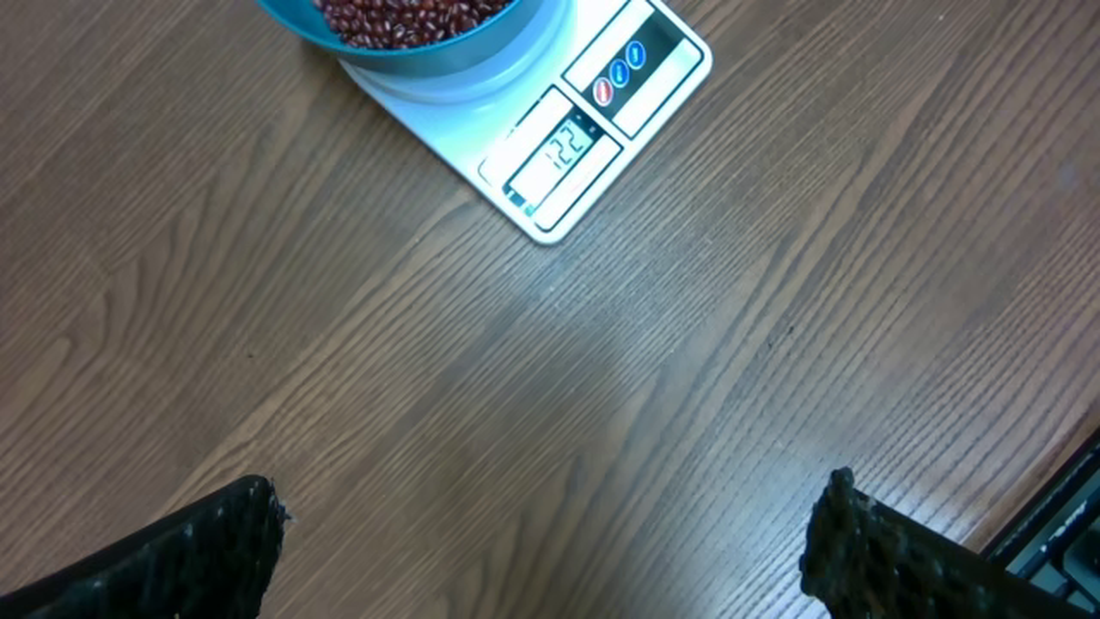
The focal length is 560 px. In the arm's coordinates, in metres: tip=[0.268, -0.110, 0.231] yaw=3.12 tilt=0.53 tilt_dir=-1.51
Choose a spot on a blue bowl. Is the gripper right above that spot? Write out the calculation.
Blue bowl: at (440, 59)
Going straight down, the gripper lands at: (570, 396)
Gap right in the picture ≈ -0.060 m
Gap up in the picture ≈ 0.163 m
Picture right, in the arm's axes = (cos(yaw), sin(yaw)) = (cos(3.12), sin(3.12)) = (-1.000, 0.022)
Picture up, in the arm's axes = (-sin(yaw), cos(yaw)) = (-0.022, -1.000)
Move = gap right × picture right + gap up × picture up = -0.060 × (-1.000, 0.022) + 0.163 × (-0.022, -1.000) = (0.056, -0.164) m
Goal = tip + move = (0.268, -0.110) + (0.056, -0.164) = (0.324, -0.274) m
Length of the move = √(0.056² + (-0.164)²) = 0.173 m
Lined up (within 0.02 m)? 0.173 ≥ 0.02, so no
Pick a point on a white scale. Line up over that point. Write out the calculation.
White scale: at (540, 121)
Going straight down, the gripper lands at: (570, 396)
Gap right in the picture ≈ -0.017 m
Gap up in the picture ≈ 0.158 m
Picture right, in the arm's axes = (cos(yaw), sin(yaw)) = (cos(3.12), sin(3.12)) = (-1.000, 0.022)
Picture up, in the arm's axes = (-sin(yaw), cos(yaw)) = (-0.022, -1.000)
Move = gap right × picture right + gap up × picture up = -0.017 × (-1.000, 0.022) + 0.158 × (-0.022, -1.000) = (0.014, -0.158) m
Goal = tip + move = (0.268, -0.110) + (0.014, -0.158) = (0.282, -0.268) m
Length of the move = √(0.014² + (-0.158)²) = 0.159 m
Lined up before the move (within 0.02 m)? 0.159 ≥ 0.02, so no
